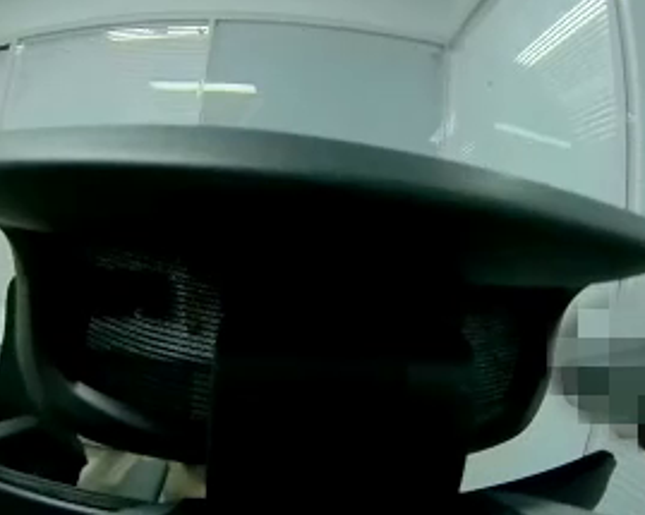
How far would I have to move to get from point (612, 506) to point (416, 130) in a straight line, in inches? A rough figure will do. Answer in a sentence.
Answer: The estimated distance from point (416, 130) to point (612, 506) is 73 inches.
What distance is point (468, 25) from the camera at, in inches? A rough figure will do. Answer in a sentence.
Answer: Point (468, 25) appears at a camera distance of 66 inches.
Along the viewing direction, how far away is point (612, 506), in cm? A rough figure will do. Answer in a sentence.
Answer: Seen from the camera, point (612, 506) lies at a depth of 54 centimetres.
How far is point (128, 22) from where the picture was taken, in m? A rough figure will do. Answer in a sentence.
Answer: Point (128, 22) lies at roughly 1.82 metres from the camera.
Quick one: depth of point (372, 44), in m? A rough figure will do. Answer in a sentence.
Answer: The estimated depth of point (372, 44) from the camera is 1.92 metres.
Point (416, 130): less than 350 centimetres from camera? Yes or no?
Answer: yes
